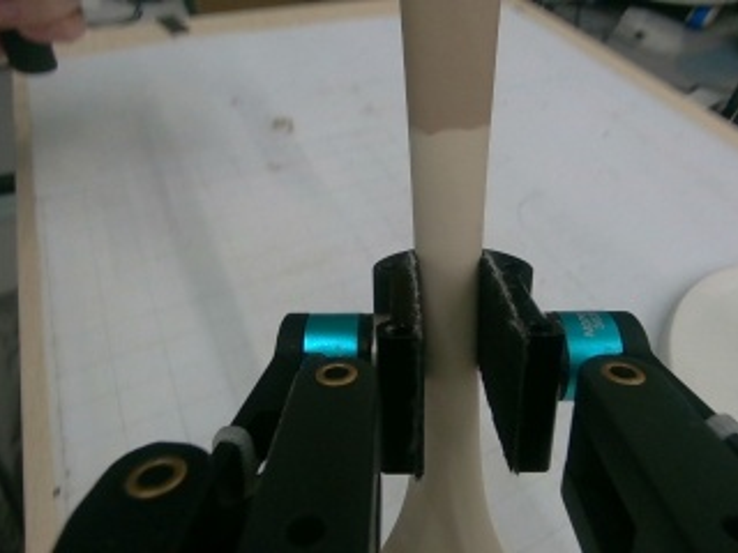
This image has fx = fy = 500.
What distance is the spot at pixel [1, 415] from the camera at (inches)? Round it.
14
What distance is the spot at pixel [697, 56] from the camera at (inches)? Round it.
85
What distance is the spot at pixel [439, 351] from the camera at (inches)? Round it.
4
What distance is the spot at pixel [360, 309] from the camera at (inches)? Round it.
11
